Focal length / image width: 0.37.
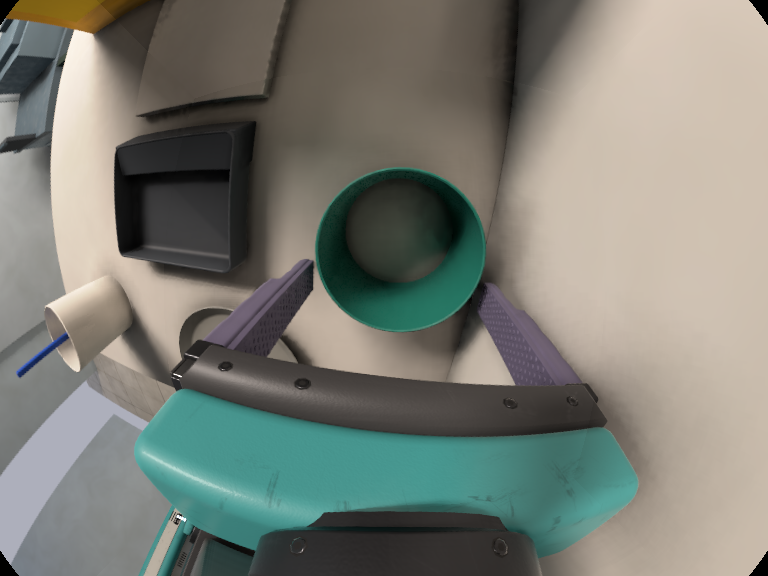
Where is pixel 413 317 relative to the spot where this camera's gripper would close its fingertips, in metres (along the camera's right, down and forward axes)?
(0.011, 0.024, -0.001)

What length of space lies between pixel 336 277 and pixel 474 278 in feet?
0.324

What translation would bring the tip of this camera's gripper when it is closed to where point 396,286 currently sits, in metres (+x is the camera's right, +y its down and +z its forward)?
(0.001, 0.000, 0.051)

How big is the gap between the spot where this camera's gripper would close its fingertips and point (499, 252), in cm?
9.0

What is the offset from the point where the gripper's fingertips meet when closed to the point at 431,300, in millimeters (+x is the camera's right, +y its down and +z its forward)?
(27, 11, 11)

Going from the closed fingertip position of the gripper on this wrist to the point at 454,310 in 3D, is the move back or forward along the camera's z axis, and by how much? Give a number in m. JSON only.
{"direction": "back", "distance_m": 0.021}

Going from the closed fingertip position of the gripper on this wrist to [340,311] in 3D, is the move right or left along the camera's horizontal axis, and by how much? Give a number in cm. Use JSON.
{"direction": "left", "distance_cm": 5.5}

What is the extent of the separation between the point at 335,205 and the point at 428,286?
11.1 cm

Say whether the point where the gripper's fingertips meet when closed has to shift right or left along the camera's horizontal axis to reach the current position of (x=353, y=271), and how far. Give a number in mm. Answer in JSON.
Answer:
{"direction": "left", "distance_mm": 37}

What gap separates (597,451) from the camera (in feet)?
0.164

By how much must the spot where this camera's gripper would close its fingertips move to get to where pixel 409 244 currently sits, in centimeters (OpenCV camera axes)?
(1.3, -3.8, 4.4)

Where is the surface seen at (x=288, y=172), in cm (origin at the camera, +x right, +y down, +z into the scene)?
(-8.7, -10.5, 23.0)

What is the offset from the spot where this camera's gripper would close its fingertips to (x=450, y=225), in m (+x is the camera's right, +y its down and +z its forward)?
(0.049, -0.055, 0.036)

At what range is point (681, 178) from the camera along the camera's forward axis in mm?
50

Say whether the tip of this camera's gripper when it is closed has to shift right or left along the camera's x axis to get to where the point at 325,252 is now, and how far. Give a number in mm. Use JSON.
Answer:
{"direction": "left", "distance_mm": 51}

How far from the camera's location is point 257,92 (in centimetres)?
18.7

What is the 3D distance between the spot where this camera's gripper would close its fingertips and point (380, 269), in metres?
0.058

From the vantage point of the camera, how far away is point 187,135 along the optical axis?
182 mm

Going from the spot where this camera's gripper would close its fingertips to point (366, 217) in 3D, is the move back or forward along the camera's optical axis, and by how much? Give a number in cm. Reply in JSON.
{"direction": "forward", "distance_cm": 3.6}

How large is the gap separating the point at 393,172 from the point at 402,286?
0.117m
